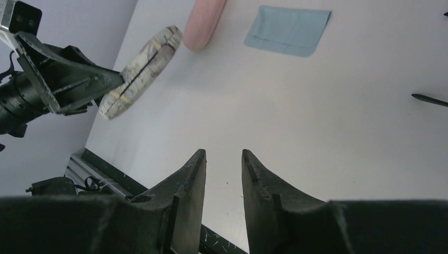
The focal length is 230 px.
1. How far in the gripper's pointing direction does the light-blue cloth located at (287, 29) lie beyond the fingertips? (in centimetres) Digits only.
27.4
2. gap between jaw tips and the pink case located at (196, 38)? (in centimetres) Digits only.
37.5
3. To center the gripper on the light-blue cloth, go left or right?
right
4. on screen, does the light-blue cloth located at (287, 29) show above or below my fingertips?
above
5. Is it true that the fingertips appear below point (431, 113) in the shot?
yes
